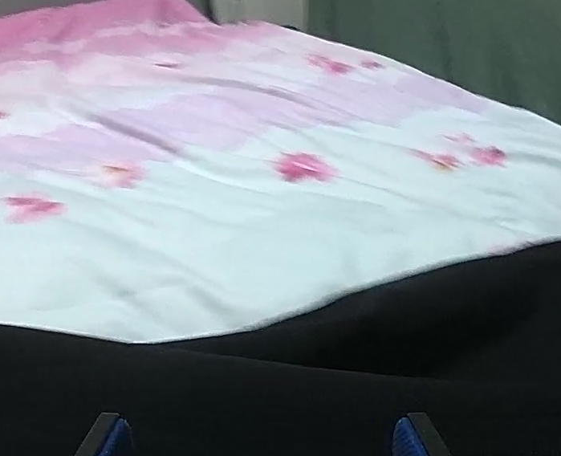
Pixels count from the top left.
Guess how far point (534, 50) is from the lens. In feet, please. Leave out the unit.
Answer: 4.5
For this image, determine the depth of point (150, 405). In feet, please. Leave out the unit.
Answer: 0.6
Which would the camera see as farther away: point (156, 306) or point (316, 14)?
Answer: point (316, 14)
